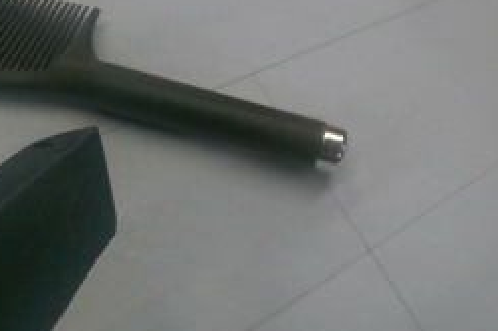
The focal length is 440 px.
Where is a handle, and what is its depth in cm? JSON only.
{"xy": [148, 97], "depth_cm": 16.6}
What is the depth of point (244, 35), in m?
0.203
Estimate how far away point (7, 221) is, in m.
0.061
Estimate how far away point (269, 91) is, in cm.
19.5
